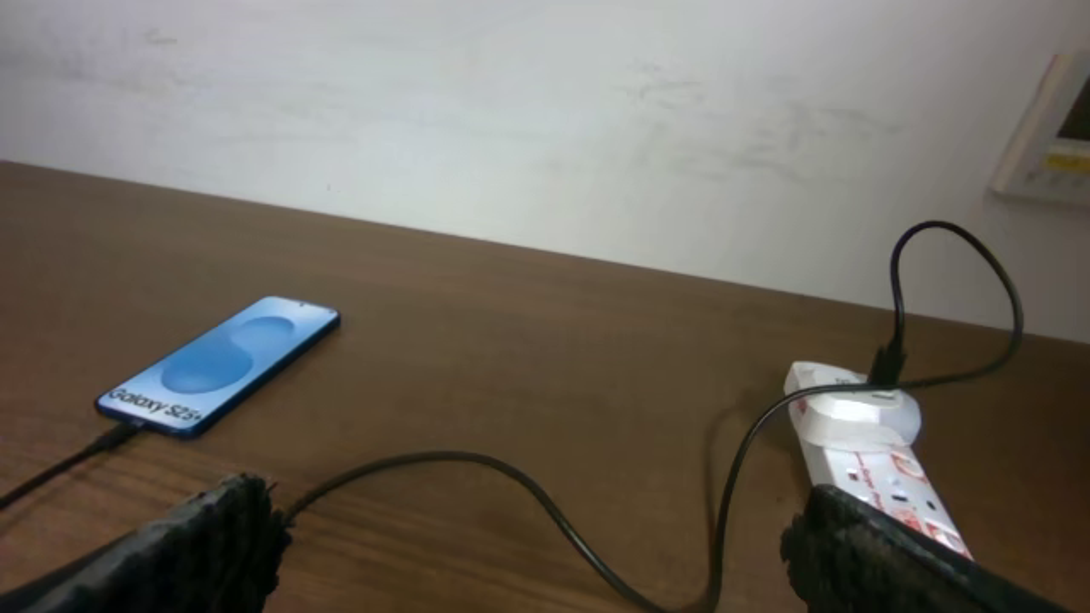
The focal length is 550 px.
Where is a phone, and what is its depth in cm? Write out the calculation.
Position in the image: (191, 389)
Edge pixels: (136, 423), (325, 308)
Span in the image = sqrt((325 - 136)^2 + (423 - 308)^2) = 221 px
Physical span ≈ 15.6 cm
Distance = focal length * physical span / span in the image = 550 * 15.6 / 221 = 38.8 cm
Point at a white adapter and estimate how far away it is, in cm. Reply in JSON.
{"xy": [857, 426], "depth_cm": 34.0}
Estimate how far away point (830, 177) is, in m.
0.55
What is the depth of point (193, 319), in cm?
44.4
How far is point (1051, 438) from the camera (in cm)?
42.3
